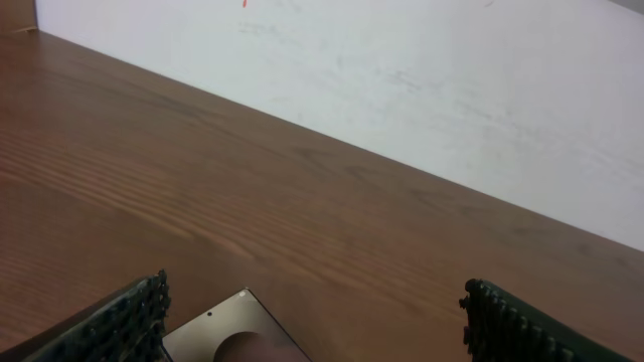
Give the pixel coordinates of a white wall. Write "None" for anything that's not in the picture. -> x=404, y=81
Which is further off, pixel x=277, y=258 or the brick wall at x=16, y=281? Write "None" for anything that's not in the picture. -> None
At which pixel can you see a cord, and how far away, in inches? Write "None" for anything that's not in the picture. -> None
